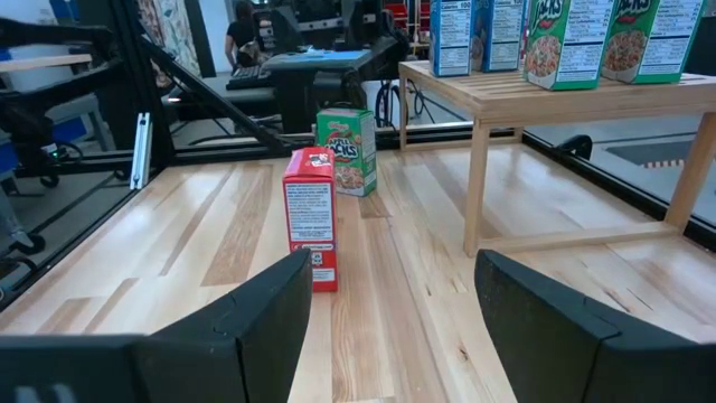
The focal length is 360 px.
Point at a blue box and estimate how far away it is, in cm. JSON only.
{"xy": [459, 35], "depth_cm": 43.7}
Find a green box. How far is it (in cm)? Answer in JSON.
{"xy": [567, 21], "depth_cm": 30.7}
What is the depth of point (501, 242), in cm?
40.9
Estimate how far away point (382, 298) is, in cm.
34.7
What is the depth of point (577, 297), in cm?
7.3
